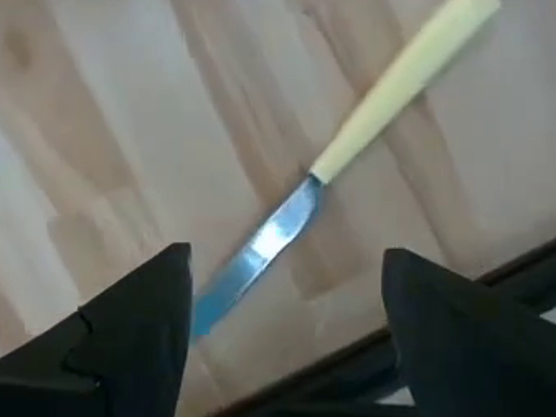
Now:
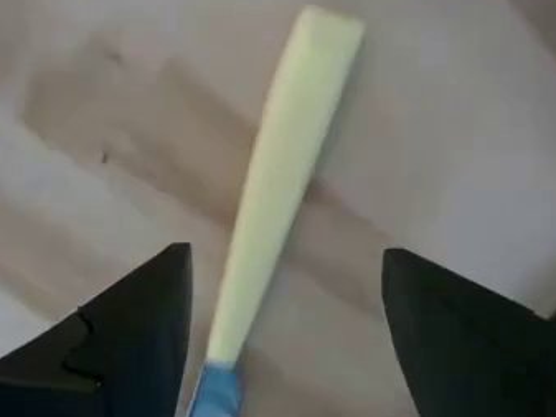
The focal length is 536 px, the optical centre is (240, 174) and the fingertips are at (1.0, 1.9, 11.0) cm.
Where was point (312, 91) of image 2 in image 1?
[455, 29]
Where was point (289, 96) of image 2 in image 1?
[438, 29]
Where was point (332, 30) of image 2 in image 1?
out of view
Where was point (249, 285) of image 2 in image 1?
[357, 137]
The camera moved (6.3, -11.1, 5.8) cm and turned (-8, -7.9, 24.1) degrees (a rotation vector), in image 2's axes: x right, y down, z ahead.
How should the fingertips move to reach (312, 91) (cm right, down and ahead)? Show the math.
In image 1: (455, 29)
Lens distortion: small
Without the rotation = (455, 29) rotated by (8, 7.9, -24.1) degrees = (454, -168)
Disparity in y = -168 - 91 = -259 px
Pixels from centre = -168 - 174 = -342 px
Depth = (focal length * move down - pixels from centre * move ahead) / disparity = (536 * (-11.1) - (-342) * 5.8) / (-259) = (-5949.6 - (-1983.6)) / (-259) = -3966 / (-259) = 15.3 cm
Right of the camera = (x - centre x) * depth / focal length = (312 - 240) * 15.3 / 536 = 2.1 cm
Down from the camera = (y - centre y) * depth / focal length = (91 - 174) * 15.3 / 536 = -2.4 cm
Offset = (right, down, depth) - fingertips = (2.1, -2.4, 15.3) - (1.0, 1.9, 11.0) = (1.1, -4.3, 4.3) cm
Between the fingers? no
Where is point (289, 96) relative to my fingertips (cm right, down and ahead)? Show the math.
In image 1: (438, 29)
Lens distortion: small
Without the rotation = (438, 29) rotated by (8, 7.9, -24.1) degrees = (436, -159)
Disparity in y = -159 - 96 = -255 px
Pixels from centre = -159 - 174 = -333 px
Depth = (focal length * move down - pixels from centre * move ahead) / disparity = (536 * (-11.1) - (-333) * 5.8) / (-255) = (-5949.6 - (-1931.4)) / (-255) = -4018.2 / (-255) = 15.8 cm
Right of the camera = (x - centre x) * depth / focal length = (289 - 240) * 15.8 / 536 = 1.4 cm
Down from the camera = (y - centre y) * depth / focal length = (96 - 174) * 15.8 / 536 = -2.3 cm
Offset = (right, down, depth) - fingertips = (1.4, -2.3, 15.8) - (1.0, 1.9, 11.0) = (0.4, -4.2, 4.8) cm
Between the fingers? no
